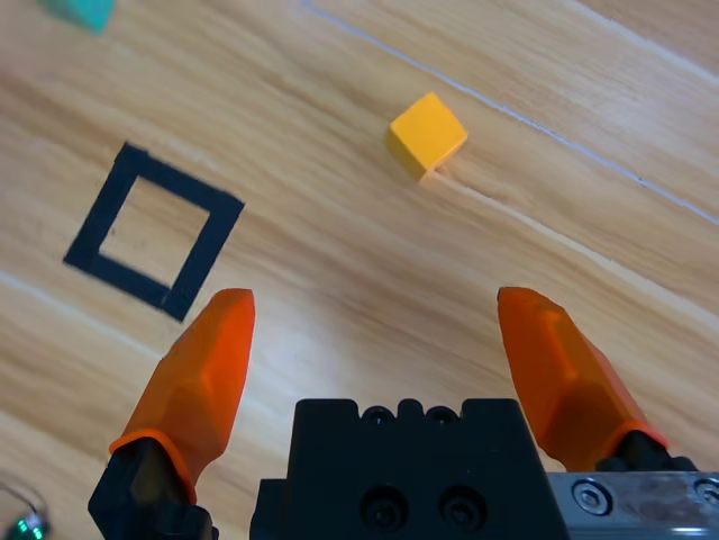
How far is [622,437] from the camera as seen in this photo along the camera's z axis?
0.090 meters

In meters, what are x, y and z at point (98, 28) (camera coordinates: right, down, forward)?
(-0.197, -0.189, 0.328)

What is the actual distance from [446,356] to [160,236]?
233mm

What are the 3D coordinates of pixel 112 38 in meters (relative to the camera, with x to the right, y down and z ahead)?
(-0.188, -0.183, 0.331)

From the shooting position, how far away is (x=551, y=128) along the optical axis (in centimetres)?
33.5

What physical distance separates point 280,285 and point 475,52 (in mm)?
232

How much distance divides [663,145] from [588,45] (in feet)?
0.318

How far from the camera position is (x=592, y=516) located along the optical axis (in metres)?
0.070

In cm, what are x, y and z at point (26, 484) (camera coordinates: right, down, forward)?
(-24.8, 15.2, 32.4)

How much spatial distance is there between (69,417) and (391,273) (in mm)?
264

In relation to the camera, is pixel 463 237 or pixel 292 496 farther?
pixel 463 237

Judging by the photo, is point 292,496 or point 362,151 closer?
point 292,496

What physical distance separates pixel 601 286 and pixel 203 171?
1.032 ft

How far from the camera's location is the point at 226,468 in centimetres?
32.7

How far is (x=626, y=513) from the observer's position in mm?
70

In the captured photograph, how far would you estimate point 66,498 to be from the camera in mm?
324

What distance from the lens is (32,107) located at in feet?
1.080

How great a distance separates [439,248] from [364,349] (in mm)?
95

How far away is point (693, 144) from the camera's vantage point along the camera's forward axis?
1.106 feet

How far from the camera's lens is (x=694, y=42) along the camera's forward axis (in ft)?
1.109
